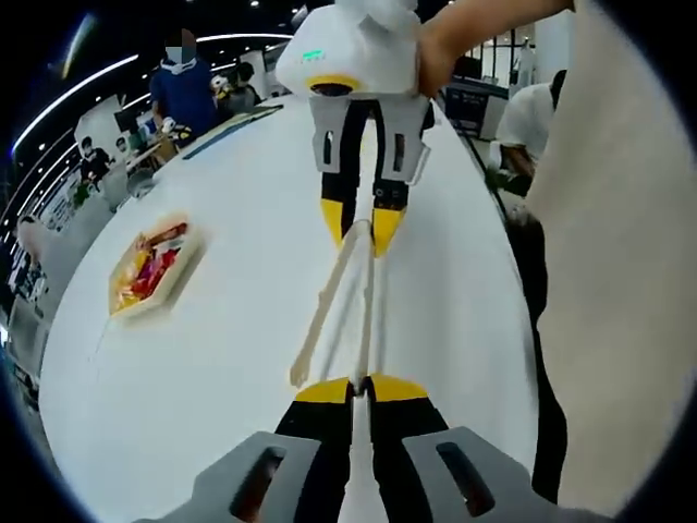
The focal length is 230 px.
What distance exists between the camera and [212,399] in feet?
0.496

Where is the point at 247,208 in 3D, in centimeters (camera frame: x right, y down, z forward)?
(-16.6, -9.4, 32.3)

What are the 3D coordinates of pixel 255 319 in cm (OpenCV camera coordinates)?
(-9.4, 4.8, 20.1)

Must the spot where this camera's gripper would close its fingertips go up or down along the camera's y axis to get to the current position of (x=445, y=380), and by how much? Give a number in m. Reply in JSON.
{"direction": "down", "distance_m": 0.035}

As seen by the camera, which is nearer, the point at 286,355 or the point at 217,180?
the point at 286,355

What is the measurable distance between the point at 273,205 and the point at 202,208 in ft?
0.560

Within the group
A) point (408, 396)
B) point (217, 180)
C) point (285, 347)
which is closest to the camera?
point (408, 396)

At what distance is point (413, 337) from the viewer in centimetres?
17.8

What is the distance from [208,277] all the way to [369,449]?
25.0 centimetres

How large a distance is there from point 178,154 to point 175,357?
1.140 meters

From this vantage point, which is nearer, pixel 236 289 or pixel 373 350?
pixel 373 350

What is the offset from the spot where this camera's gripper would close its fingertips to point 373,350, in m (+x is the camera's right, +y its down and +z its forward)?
(0.017, 0.013, 0.050)

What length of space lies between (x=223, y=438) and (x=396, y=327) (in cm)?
17.9

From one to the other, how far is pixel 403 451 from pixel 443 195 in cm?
31.2

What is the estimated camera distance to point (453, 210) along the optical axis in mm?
274

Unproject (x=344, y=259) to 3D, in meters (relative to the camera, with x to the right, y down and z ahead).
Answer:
(-0.008, -0.007, 0.184)

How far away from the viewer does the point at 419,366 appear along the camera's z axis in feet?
0.532

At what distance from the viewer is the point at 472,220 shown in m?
0.260

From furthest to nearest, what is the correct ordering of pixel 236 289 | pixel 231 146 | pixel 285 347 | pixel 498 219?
pixel 231 146 > pixel 498 219 > pixel 236 289 > pixel 285 347

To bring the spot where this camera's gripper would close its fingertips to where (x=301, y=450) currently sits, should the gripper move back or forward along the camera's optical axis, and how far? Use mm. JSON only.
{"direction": "back", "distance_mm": 76}

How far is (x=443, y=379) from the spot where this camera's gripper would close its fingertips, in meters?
0.083

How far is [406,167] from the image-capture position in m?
0.145

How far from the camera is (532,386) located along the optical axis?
0.132m

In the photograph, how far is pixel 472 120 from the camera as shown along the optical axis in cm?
212.9

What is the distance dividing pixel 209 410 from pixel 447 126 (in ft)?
2.421

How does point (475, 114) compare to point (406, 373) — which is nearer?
point (406, 373)

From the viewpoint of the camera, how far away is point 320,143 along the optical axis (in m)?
0.159
